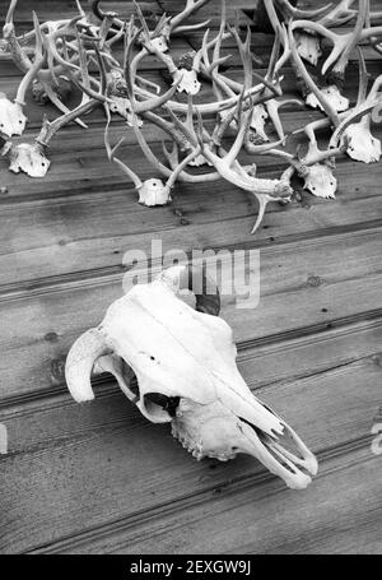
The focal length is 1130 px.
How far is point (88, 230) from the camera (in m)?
2.41
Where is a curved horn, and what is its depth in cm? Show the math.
Position in the image: (84, 363)
Edges: (77, 402), (93, 329)
Span in pixels = √((93 − 77)² + (402 − 329)²) = 75 px
Physical span ≈ 12.4 cm
Depth = focal length × physical span / span in pixels = 1130 × 12.4 / 75 = 186.8 cm
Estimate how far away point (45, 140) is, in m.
2.56
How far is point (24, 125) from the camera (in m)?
2.68
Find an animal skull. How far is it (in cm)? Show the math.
Position in the image: (185, 375)
Edges: (108, 309), (310, 479)
Span in pixels = √((310 − 108)² + (479 − 309)²) = 264 px
Physical span ≈ 43.3 cm
Depth = focal length × physical span / span in pixels = 1130 × 43.3 / 264 = 185.3 cm
